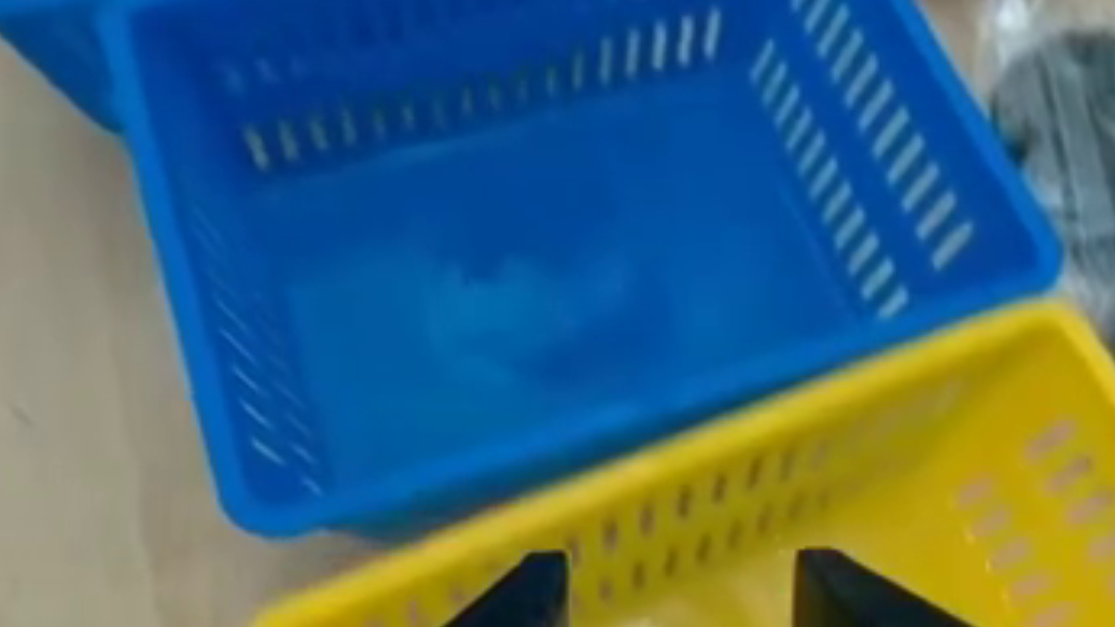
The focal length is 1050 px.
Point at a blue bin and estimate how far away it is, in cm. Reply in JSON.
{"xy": [576, 169], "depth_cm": 25.3}
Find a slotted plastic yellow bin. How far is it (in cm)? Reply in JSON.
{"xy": [971, 460], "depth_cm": 20.9}
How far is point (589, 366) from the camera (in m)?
0.23
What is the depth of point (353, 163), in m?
0.25
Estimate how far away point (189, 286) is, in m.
0.17
